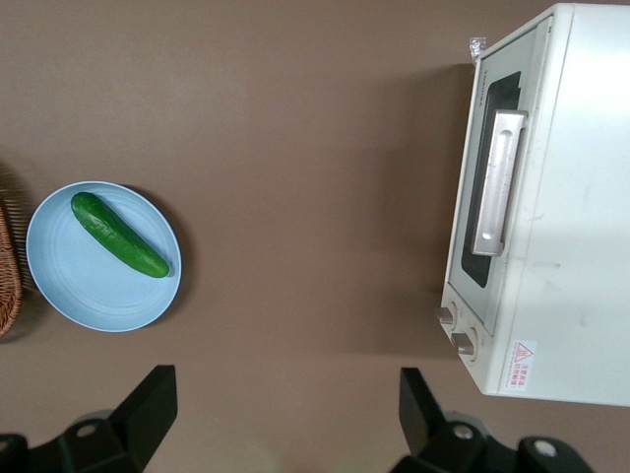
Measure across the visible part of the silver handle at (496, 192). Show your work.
Actual size: about 13.2 cm
Edge pixels: (485, 255), (511, 110)
Size in pixels = sqrt((511 - 485)^2 + (255 - 110)^2) = 147 px
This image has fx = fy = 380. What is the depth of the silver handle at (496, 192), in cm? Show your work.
Depth = focal length * actual size / size in pixels = 380 * 13.2 / 147 = 34.1 cm
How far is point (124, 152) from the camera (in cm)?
52.9
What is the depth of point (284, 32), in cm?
49.3
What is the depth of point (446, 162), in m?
0.526
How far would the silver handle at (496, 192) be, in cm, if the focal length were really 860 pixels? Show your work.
Depth = focal length * actual size / size in pixels = 860 * 13.2 / 147 = 77.2 cm
